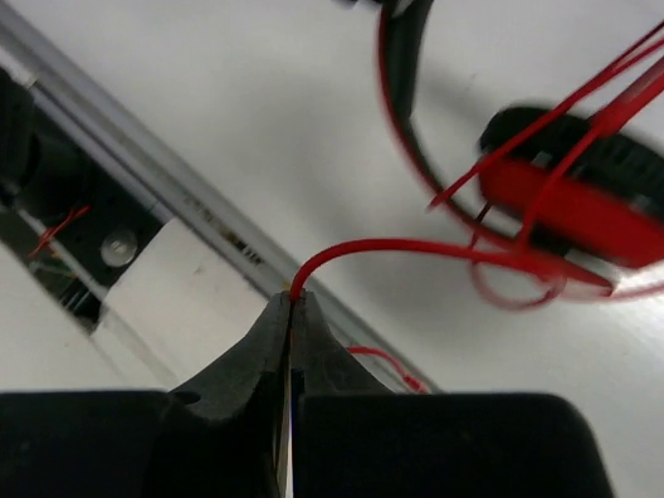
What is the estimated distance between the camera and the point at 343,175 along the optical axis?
0.372 metres

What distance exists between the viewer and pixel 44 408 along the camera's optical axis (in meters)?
0.032

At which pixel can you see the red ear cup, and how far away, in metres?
(587, 193), 0.187 metres

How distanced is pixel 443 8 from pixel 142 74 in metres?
0.256

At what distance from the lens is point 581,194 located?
0.188 m

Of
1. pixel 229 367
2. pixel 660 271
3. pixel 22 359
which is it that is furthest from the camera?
pixel 22 359

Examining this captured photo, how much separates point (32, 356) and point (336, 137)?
0.990ft

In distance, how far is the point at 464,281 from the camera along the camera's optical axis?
0.342m

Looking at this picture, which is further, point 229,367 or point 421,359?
point 421,359

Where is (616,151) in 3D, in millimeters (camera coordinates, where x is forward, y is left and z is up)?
(184, -104, 36)

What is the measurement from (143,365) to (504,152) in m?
0.302

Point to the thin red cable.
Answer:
(411, 244)

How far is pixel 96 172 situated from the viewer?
1.332ft

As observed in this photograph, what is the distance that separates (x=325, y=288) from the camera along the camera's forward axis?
0.359 metres

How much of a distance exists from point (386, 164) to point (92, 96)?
10.64 inches

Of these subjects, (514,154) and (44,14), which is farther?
(44,14)

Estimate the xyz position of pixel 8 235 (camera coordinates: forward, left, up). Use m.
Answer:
(0.424, 0.286, 0.012)

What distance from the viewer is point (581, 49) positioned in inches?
14.00

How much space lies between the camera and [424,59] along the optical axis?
376 millimetres
